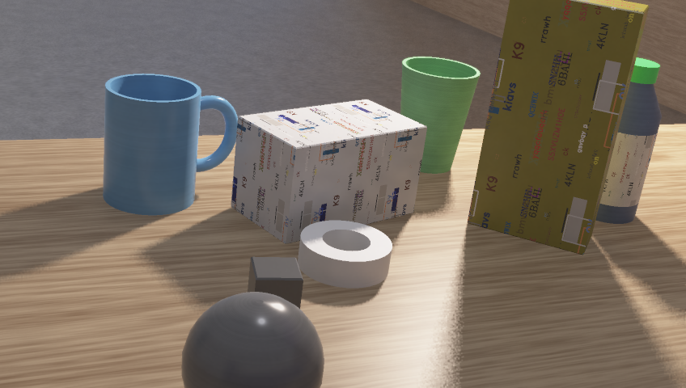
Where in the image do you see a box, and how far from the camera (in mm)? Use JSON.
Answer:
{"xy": [555, 118], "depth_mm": 641}

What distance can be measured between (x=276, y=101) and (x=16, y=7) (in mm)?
1442

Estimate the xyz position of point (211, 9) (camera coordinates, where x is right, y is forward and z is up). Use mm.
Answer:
(-607, 4205, 854)

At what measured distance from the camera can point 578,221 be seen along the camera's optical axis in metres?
0.659

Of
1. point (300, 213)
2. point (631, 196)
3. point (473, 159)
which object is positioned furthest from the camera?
point (473, 159)

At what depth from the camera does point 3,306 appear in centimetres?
50.8

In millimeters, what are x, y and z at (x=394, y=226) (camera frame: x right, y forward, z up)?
(38, 672, -24)

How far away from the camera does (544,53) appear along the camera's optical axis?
63.0cm

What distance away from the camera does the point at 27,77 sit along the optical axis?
9.649ft

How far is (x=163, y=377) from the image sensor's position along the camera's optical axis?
466mm

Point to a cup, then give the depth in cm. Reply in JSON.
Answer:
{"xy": [438, 105], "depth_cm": 75.2}

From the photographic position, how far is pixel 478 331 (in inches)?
21.53

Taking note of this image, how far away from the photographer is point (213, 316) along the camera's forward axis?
0.412 meters

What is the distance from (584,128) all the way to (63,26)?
327.9cm

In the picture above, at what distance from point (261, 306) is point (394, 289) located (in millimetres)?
185

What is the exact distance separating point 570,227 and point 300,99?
2.456m

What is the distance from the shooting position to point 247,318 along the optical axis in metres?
0.405

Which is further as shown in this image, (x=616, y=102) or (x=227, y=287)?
(x=616, y=102)

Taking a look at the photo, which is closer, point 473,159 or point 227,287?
point 227,287
